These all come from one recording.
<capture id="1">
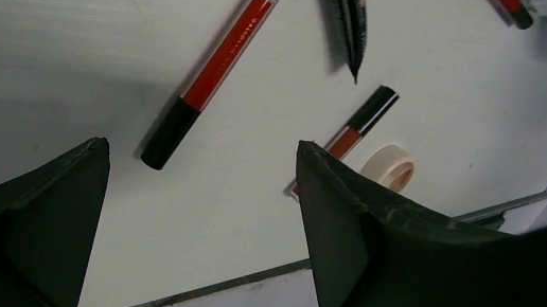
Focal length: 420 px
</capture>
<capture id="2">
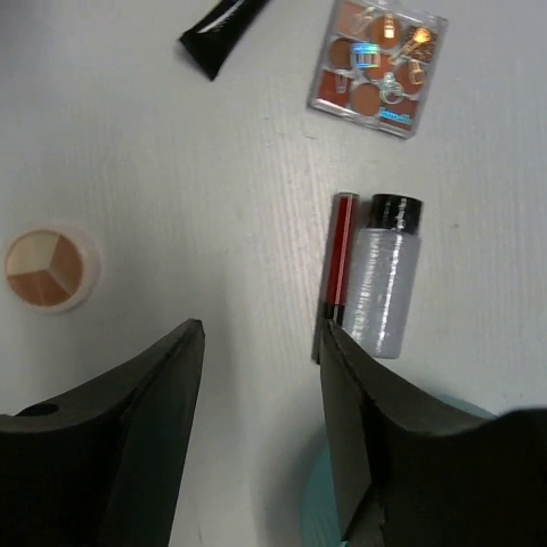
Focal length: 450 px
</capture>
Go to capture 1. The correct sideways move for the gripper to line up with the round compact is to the right.
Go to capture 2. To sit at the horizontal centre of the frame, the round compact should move right.
